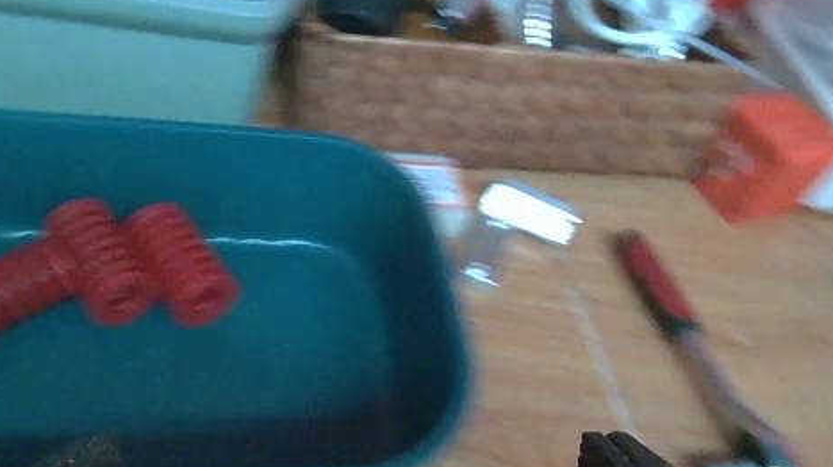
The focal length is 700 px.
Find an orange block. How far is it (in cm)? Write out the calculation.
Location: (773, 145)
Endpoints: (716, 207), (808, 106)
Size in pixels = √((808 - 716)² + (207 - 106)²) = 137 px
True size ≈ 8.3 cm
Depth = focal length · true size / size in pixels = 700 · 8.3 / 137 = 42.4 cm
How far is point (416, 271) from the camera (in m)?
0.296
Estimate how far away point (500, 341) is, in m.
0.339
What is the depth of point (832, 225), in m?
0.455
